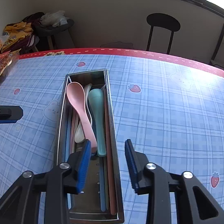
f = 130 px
Estimate the distance from the camera to the table at (169, 117).
[a] 13.7 cm [b] 24.4 cm [c] 7.7 cm
b
what is distance of the chair at (163, 24) to the camera
[a] 68.1 cm [b] 148.6 cm
a
How far are point (77, 11) and the chair at (163, 24) from each other?
[a] 142.4 cm [b] 72.0 cm
b
I need to know which of the long tray at (112, 129) and point (138, 75) is farther from the camera.
[a] point (138, 75) [b] the long tray at (112, 129)
a
Which one's nearer, point (136, 85) or point (5, 108)?
[a] point (5, 108) [b] point (136, 85)
a
What's the depth to point (77, 11)?
[a] 151.5 cm [b] 80.8 cm
b
Between point (135, 109) and point (124, 35), which is further from where the shot was taken?
[a] point (135, 109) [b] point (124, 35)
b
For this image, determine the depth of point (155, 93).
[a] 10.4 cm [b] 17.1 cm [c] 28.1 cm [d] 46.0 cm
c
